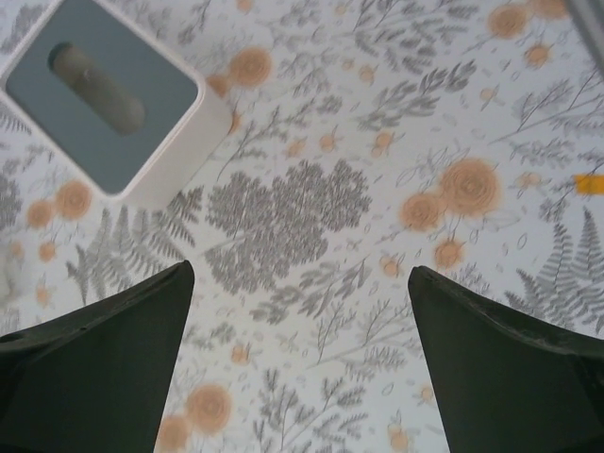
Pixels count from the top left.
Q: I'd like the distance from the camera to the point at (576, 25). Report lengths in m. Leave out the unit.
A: 0.290
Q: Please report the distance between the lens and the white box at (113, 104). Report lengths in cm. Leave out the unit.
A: 30.3
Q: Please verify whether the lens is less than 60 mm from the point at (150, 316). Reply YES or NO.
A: NO
